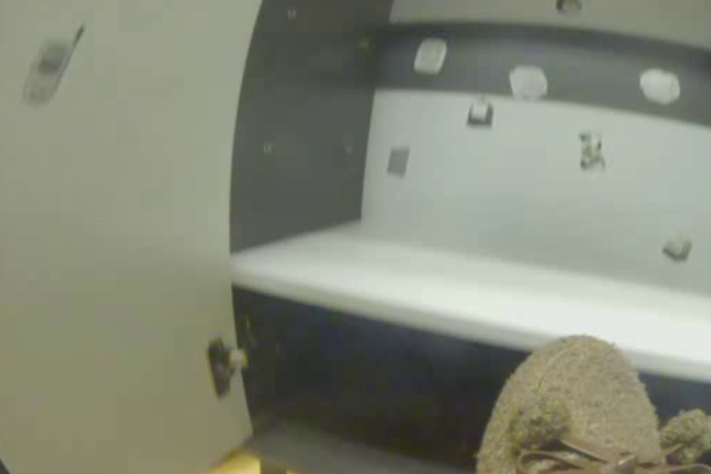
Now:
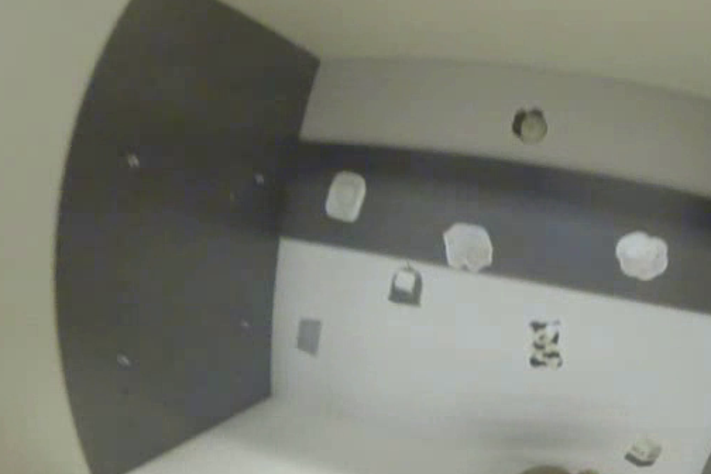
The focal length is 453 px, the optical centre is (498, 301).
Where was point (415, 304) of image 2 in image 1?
[488, 126]
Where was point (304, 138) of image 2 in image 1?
[392, 21]
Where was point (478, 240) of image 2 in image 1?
[536, 77]
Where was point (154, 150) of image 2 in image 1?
[302, 4]
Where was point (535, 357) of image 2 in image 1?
[584, 161]
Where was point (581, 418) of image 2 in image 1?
[624, 214]
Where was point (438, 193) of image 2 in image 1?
[502, 50]
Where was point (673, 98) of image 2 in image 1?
out of view
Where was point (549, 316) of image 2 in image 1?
[593, 129]
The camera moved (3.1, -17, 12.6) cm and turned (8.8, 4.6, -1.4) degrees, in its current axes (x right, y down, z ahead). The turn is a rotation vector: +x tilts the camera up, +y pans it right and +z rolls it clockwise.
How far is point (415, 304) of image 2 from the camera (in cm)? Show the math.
Same point in image 1: (488, 126)
Lens distortion: too large to triangulate
Depth ≈ 44.9 cm
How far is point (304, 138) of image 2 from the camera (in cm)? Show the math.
Same point in image 1: (392, 21)
Lens distortion: too large to triangulate
Depth ≈ 44.0 cm
